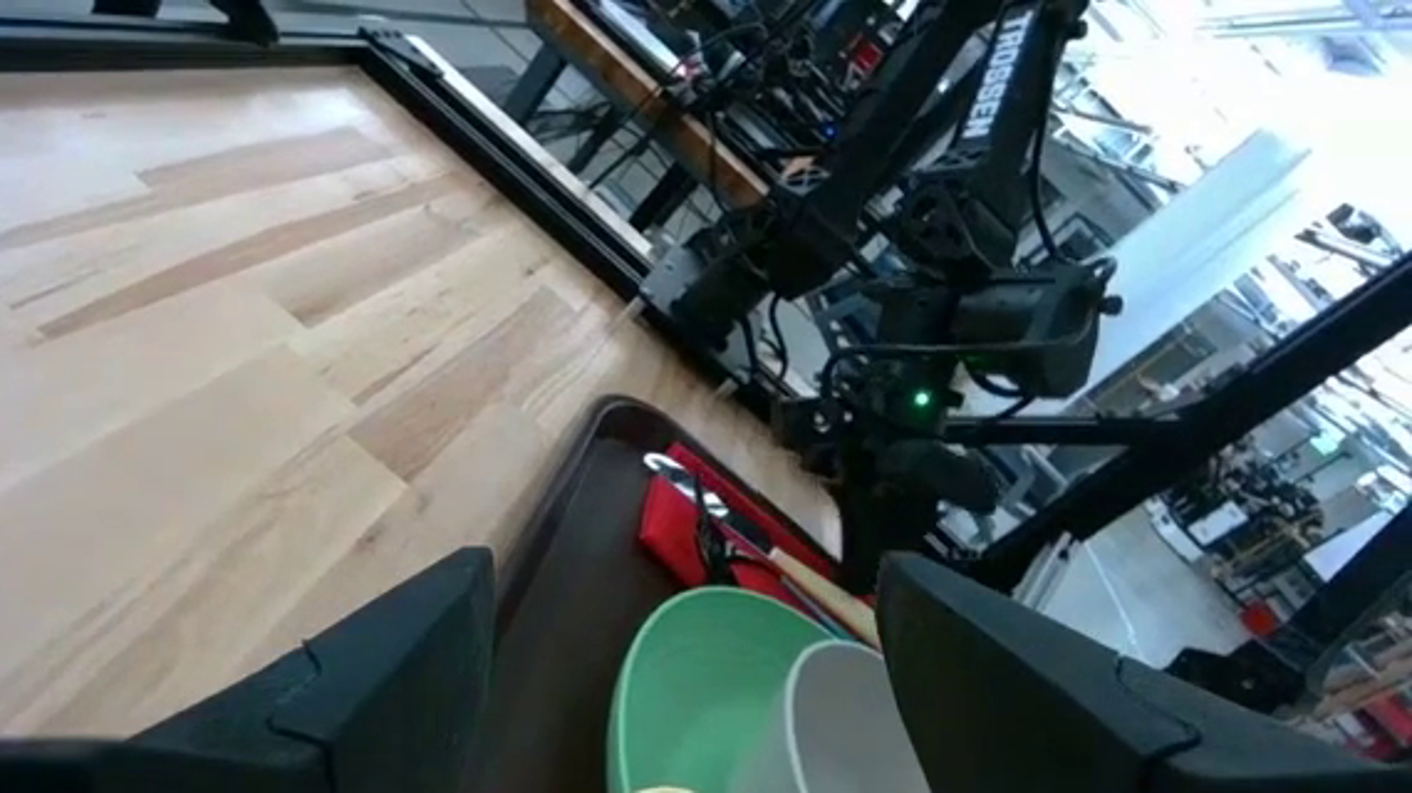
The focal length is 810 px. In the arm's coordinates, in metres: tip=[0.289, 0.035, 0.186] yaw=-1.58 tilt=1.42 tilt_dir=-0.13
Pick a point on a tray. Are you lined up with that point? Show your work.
Tray: at (583, 583)
Spot straight below the gripper: below the picture
Offset right in the picture ≈ 0.090 m
Offset up in the picture ≈ 0.229 m
Picture right, in the arm's axes = (cos(yaw), sin(yaw)) = (cos(-1.58), sin(-1.58)) = (-0.009, -1.000)
Picture up, in the arm's axes = (-sin(yaw), cos(yaw)) = (1.000, -0.009)
Move = offset right · picture right + offset up · picture up = 0.090 · (-0.009, -1.000) + 0.229 · (1.000, -0.009) = (0.228, -0.092) m
New position = tip + move = (0.289, 0.035) + (0.228, -0.092) = (0.517, -0.057) m
Distance to move = √(0.228² + (-0.092)²) = 0.246 m
Lined up (within 0.02 m)? 0.246 ≥ 0.02, so no
